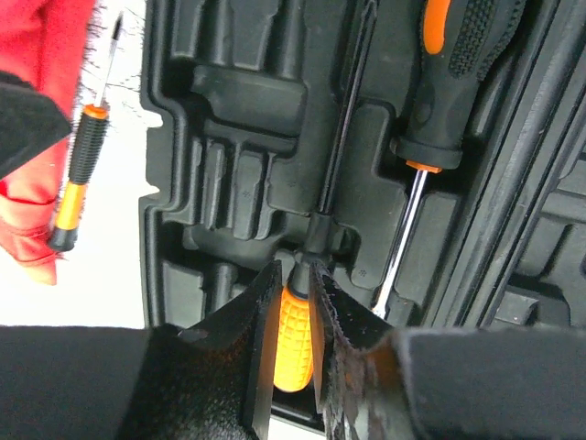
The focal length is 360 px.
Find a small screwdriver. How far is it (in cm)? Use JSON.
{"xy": [92, 128], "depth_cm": 19.0}
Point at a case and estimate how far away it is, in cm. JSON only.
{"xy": [243, 77], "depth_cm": 15.5}
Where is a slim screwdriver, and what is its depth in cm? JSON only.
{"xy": [294, 362], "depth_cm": 17.7}
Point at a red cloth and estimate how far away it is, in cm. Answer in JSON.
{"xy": [41, 31], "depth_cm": 16.6}
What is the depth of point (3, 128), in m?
0.093
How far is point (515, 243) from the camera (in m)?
0.135
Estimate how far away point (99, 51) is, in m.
0.184
